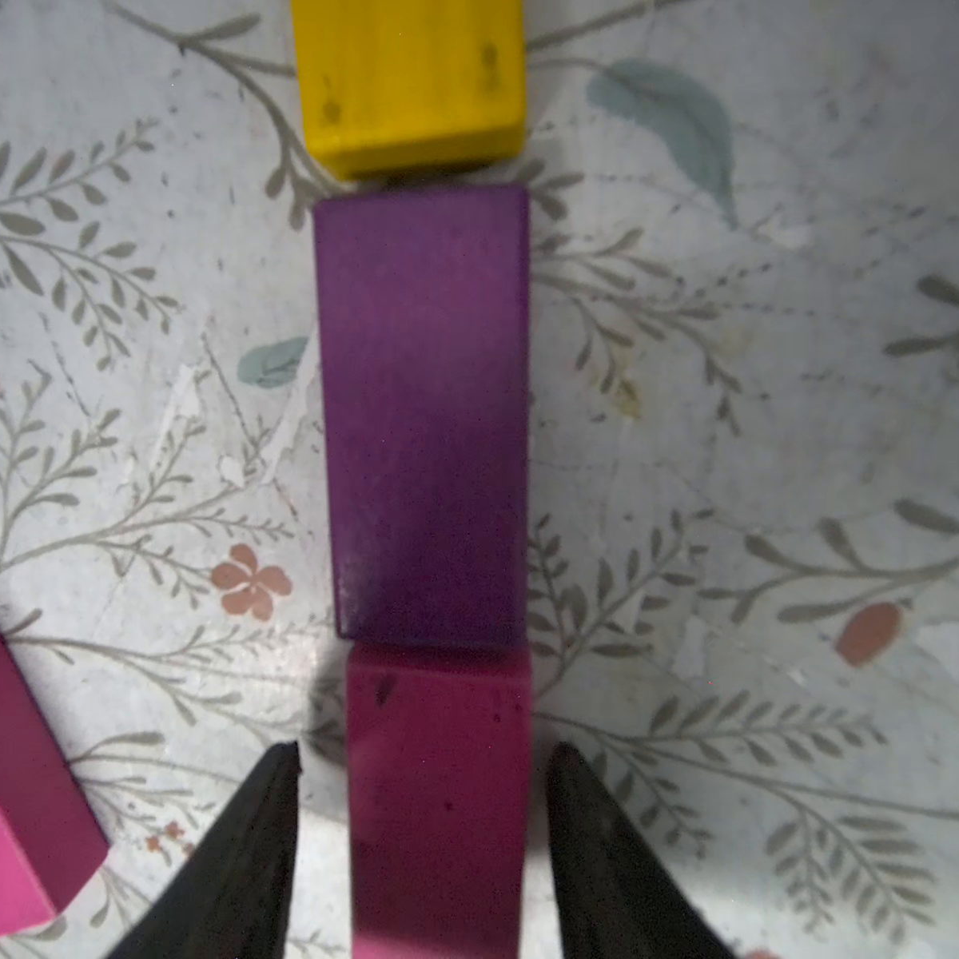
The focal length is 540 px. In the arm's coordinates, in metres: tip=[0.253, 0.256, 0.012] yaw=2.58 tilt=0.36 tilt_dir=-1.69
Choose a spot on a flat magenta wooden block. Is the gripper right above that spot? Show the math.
Flat magenta wooden block: pixel (439, 788)
Where the gripper would land: (429, 776)
Offset right in the image ~ 0.004 m
Offset up in the image ~ 0.007 m (measured parallel to the ground, though from here the point appears below the landing spot)
Image right, in the arm's axes = (cos(yaw), sin(yaw)) = (cos(2.58), sin(2.58)) = (-0.846, 0.533)
Image up, in the arm's axes = (-sin(yaw), cos(yaw)) = (-0.533, -0.846)
Move = offset right * image right + offset up * image up = 0.004 * (-0.846, 0.533) + 0.007 * (-0.533, -0.846) = (-0.007, -0.004) m
Goal = tip + move = (0.253, 0.256) + (-0.007, -0.004) = (0.246, 0.252) m
Length of the move = sqrt((-0.007)**2 + (-0.004)**2) = 0.008 m
Lined up (within 0.02 m)? 0.008 < 0.02, so yes
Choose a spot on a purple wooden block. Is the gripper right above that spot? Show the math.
Purple wooden block: pixel (423, 415)
Where the gripper would land: (429, 776)
Offset right in the image ~ 0.001 m
Offset up in the image ~ 0.060 m
Image right, in the arm's axes = (cos(yaw), sin(yaw)) = (cos(2.58), sin(2.58)) = (-0.846, 0.533)
Image up, in the arm's axes = (-sin(yaw), cos(yaw)) = (-0.533, -0.846)
Move = offset right * image right + offset up * image up = 0.001 * (-0.846, 0.533) + 0.060 * (-0.533, -0.846) = (-0.033, -0.050) m
Goal = tip + move = (0.253, 0.256) + (-0.033, -0.050) = (0.220, 0.206) m
Length of the move = sqrt((-0.033)**2 + (-0.050)**2) = 0.060 m
Lined up (within 0.02 m)? 0.060 >= 0.02, so no
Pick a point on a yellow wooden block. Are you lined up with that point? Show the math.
Yellow wooden block: pixel (411, 83)
Where the gripper would land: (429, 776)
Offset right in the image ~ 0.000 m
Offset up in the image ~ 0.098 m
Image right, in the arm's axes = (cos(yaw), sin(yaw)) = (cos(2.58), sin(2.58)) = (-0.846, 0.533)
Image up, in the arm's axes = (-sin(yaw), cos(yaw)) = (-0.533, -0.846)
Move = offset right * image right + offset up * image up = 0.000 * (-0.846, 0.533) + 0.098 * (-0.533, -0.846) = (-0.052, -0.083) m
Goal = tip + move = (0.253, 0.256) + (-0.052, -0.083) = (0.201, 0.173) m
Length of the move = sqrt((-0.052)**2 + (-0.083)**2) = 0.098 m
Lined up (within 0.02 m)? 0.098 >= 0.02, so no
